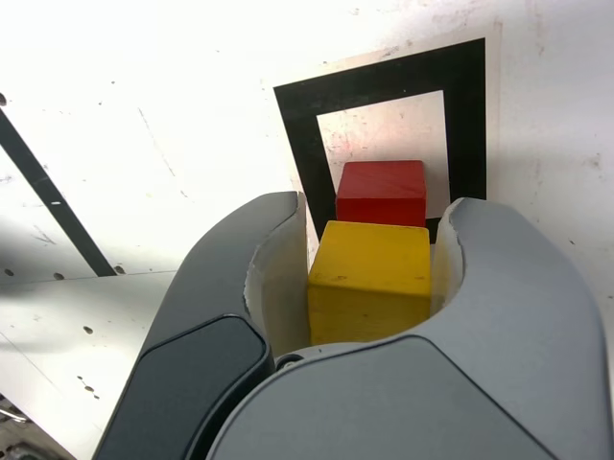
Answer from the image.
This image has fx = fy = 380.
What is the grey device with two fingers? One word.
Gripper
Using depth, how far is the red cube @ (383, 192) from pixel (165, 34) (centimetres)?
13.0
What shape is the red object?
The red object is a cube.
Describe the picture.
A grey robot gripper holds a yellow cube near a red cube on a scuffed white surface with black markings.
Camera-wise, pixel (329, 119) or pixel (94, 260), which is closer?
pixel (329, 119)
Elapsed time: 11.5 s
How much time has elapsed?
The elapsed time is 11.5 seconds.
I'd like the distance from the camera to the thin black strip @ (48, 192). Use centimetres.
25.7
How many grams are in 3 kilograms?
3000 grams
